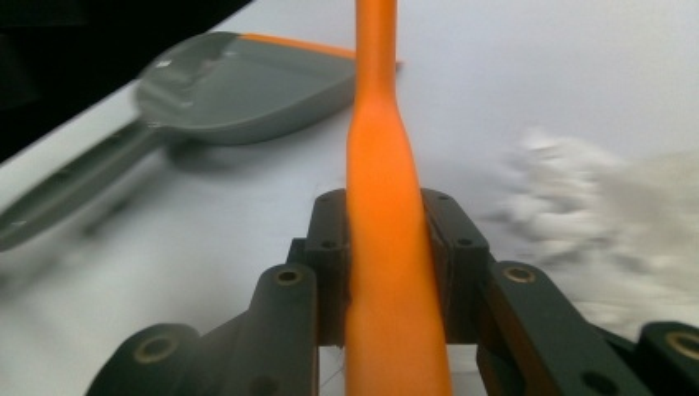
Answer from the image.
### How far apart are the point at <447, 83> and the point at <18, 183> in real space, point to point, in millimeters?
approximately 335 millimeters

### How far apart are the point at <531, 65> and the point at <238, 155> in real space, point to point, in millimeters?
approximately 201 millimeters

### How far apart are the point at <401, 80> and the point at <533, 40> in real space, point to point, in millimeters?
approximately 95 millimeters

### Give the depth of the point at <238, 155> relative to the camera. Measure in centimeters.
approximately 23.8 centimeters

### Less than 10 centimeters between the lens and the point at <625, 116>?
nope

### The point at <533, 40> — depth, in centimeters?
approximately 24.7 centimeters

